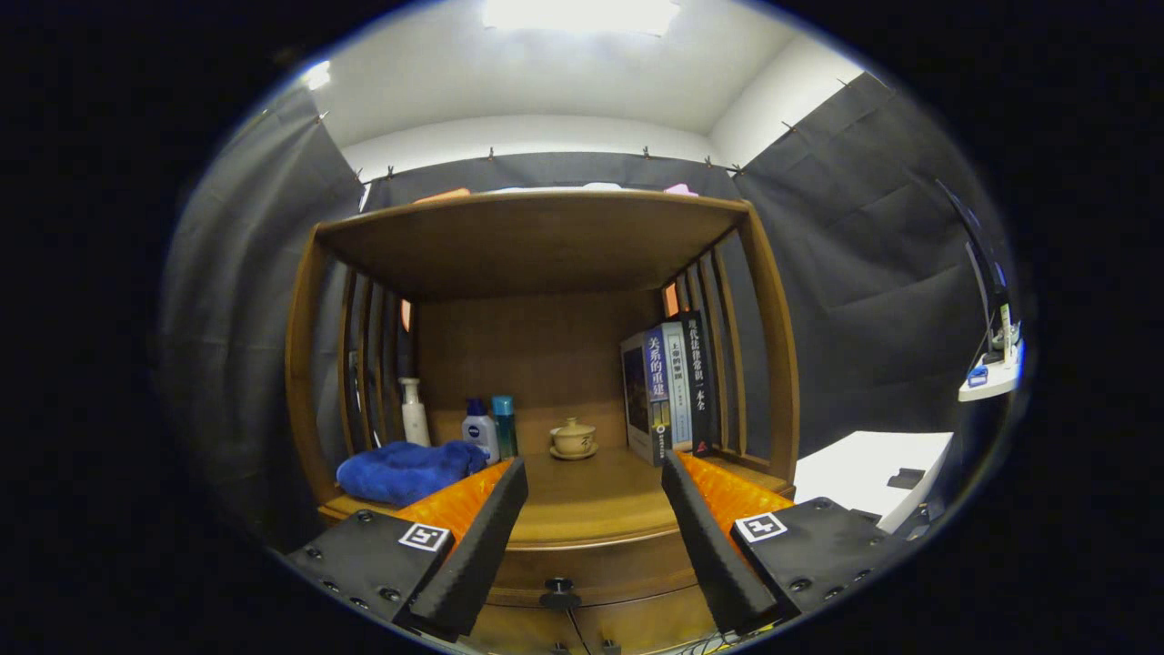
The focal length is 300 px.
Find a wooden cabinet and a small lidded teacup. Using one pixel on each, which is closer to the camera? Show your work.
Wooden cabinet: at (546, 365), depth ≈ 55.8 cm
Small lidded teacup: at (572, 438), depth ≈ 45.8 cm
Compare the depths: 45.8 < 55.8
Closer to the camera: small lidded teacup
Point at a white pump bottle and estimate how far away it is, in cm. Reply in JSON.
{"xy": [416, 412], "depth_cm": 43.0}
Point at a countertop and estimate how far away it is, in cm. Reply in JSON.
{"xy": [591, 510], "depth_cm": 27.2}
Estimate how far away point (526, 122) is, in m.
1.295
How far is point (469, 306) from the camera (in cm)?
55.9
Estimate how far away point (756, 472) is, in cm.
29.1
